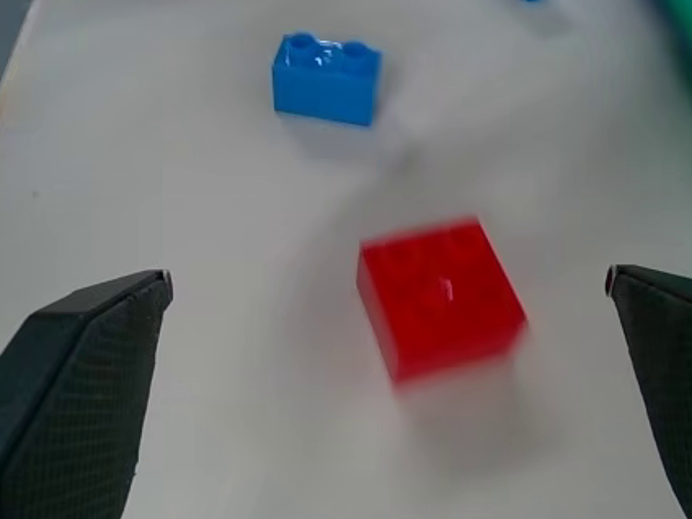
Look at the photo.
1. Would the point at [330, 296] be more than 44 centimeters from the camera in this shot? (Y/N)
N
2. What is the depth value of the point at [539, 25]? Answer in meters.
0.244
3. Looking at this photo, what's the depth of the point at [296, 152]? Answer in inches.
8.1
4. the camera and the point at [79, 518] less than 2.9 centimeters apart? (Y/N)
N
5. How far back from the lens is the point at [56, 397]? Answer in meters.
0.065
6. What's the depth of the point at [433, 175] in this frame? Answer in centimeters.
20.3
